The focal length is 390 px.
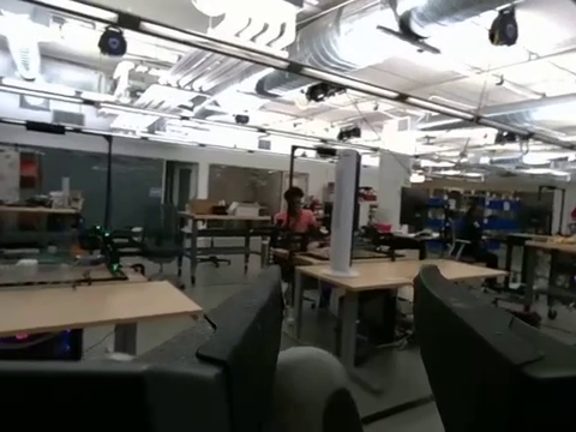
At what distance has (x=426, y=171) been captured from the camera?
486.5 centimetres

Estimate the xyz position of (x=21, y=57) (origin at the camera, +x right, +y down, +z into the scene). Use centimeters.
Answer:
(-261.4, -156.2, 399.3)

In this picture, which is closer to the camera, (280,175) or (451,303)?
(451,303)

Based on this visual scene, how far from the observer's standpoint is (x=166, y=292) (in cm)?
228.1

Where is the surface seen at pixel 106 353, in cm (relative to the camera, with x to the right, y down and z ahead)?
(-135.2, 102.8, 298.0)

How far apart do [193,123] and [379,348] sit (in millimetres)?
3512

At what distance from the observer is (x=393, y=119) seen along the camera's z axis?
496.2 cm

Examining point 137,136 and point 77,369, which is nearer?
point 77,369

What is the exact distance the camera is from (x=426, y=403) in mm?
2488

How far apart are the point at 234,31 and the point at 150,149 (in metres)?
2.505

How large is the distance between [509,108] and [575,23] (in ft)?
4.781

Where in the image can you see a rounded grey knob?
(312,394)

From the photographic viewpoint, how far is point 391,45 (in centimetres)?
296.8

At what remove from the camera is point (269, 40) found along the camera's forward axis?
3.004 metres

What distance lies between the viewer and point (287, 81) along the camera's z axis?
3.891 meters

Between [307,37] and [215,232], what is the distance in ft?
8.241

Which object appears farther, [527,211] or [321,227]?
[527,211]

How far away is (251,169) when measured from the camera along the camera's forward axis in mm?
5094
